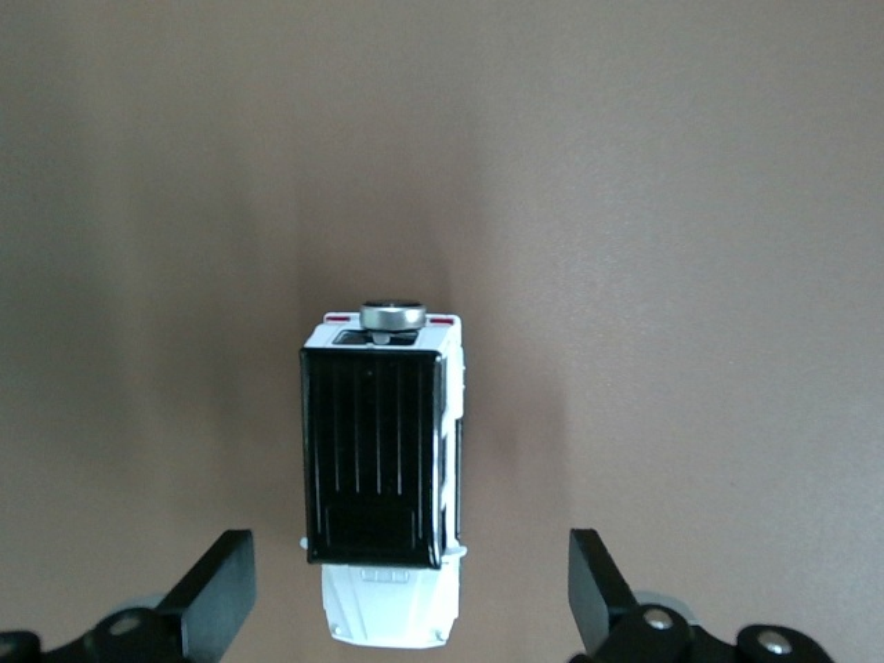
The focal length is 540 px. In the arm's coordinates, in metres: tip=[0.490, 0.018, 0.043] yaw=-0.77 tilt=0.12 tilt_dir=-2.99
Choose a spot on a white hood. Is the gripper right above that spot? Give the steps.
White hood: pixel (387, 608)
Spot straight below the gripper: (412, 539)
Gap right in the picture ≈ -0.010 m
Gap up in the picture ≈ -0.026 m
Picture right, in the arm's axes = (cos(yaw), sin(yaw)) = (cos(-0.77), sin(-0.77)) = (0.718, -0.696)
Picture up, in the arm's axes = (-sin(yaw), cos(yaw)) = (0.696, 0.718)
Move = gap right × picture right + gap up × picture up = -0.010 × (0.718, -0.696) + (-0.026) × (0.696, 0.718) = (-0.025, -0.012) m
New position = tip + move = (0.490, 0.018) + (-0.025, -0.012) = (0.465, 0.006) m
Distance to move = √((-0.025)² + (-0.012)²) = 0.028 m
Lined up (within 0.02 m)? 0.028 ≥ 0.02, so no
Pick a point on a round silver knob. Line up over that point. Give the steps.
Round silver knob: pixel (392, 318)
Spot straight below the gripper: (412, 539)
Gap right in the picture ≈ -0.005 m
Gap up in the picture ≈ 0.067 m
Picture right, in the arm's axes = (cos(yaw), sin(yaw)) = (cos(-0.77), sin(-0.77)) = (0.718, -0.696)
Picture up, in the arm's axes = (-sin(yaw), cos(yaw)) = (0.696, 0.718)
Move = gap right × picture right + gap up × picture up = -0.005 × (0.718, -0.696) + 0.067 × (0.696, 0.718) = (0.043, 0.052) m
New position = tip + move = (0.490, 0.018) + (0.043, 0.052) = (0.533, 0.070) m
Distance to move = √(0.043² + 0.052²) = 0.067 m
Lined up to begin with (within 0.02 m)? 0.067 ≥ 0.02, so no
